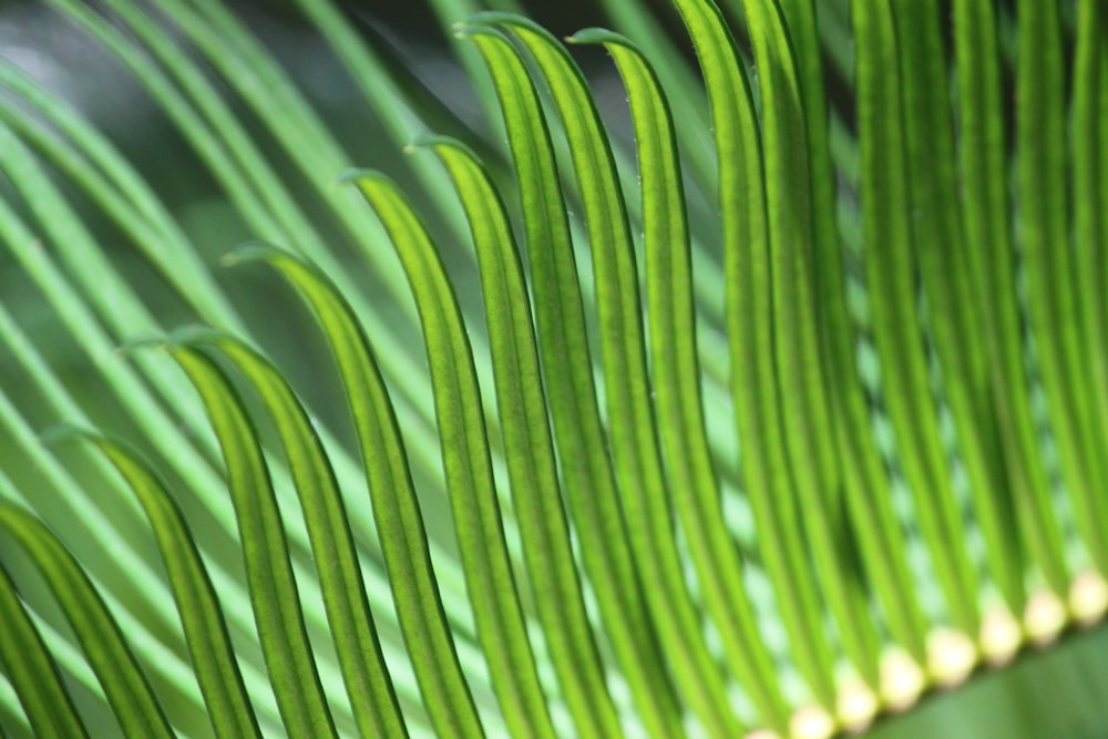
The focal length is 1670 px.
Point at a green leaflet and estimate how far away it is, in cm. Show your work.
Position in the image: (685, 380)
Endpoints: (618, 37), (779, 729)
Size in the image = √((779 − 618)² + (729 − 37)²) = 710 px
True size ≈ 10.0 cm
Distance from the camera = focal length × true size / size in the image = 1670 × 10.0 / 710 = 23.5 cm
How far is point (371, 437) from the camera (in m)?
0.217
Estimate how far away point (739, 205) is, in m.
0.235
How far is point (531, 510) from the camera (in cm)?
23.0
